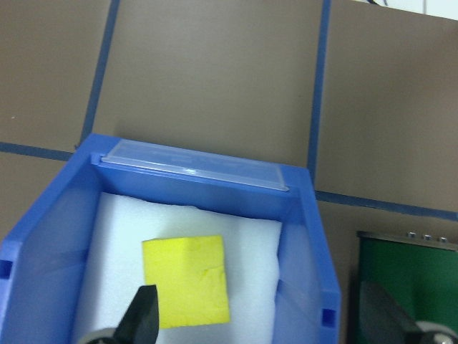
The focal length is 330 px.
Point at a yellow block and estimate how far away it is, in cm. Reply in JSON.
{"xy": [184, 266], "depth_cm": 24.1}
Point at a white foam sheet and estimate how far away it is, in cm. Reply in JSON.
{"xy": [127, 221], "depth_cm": 30.4}
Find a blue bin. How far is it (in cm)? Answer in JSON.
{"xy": [44, 254], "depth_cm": 22.6}
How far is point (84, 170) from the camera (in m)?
0.27
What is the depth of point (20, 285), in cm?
20.3
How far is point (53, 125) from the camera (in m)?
0.35
